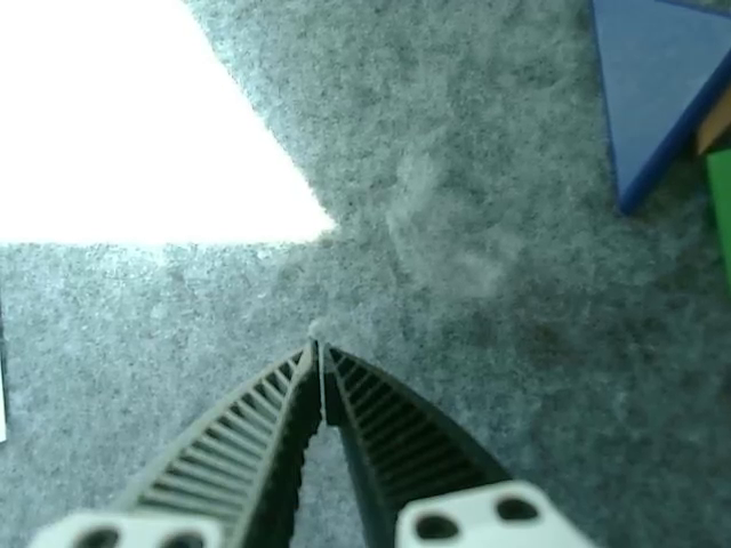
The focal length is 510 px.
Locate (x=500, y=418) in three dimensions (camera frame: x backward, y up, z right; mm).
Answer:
(-132, -36, 34)

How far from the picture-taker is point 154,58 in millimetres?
191

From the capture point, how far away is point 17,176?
203mm

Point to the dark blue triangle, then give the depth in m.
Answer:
(663, 80), 0.119 m

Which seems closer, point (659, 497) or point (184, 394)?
point (659, 497)

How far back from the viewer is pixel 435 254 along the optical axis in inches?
5.72

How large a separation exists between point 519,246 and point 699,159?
0.047 meters

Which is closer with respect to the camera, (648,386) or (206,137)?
(648,386)

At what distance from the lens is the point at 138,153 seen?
18.6 centimetres

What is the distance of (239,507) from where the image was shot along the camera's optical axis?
77 millimetres

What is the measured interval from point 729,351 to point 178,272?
0.513 ft

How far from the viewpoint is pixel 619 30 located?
0.128 m

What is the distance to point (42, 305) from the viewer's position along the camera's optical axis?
0.188 meters

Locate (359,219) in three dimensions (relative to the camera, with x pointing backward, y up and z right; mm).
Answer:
(-155, 17, -2)

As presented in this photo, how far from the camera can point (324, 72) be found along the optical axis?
0.167 meters

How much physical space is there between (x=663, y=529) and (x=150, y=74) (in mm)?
210

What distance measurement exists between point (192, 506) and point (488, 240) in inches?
3.84

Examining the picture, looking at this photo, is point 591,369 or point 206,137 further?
point 206,137
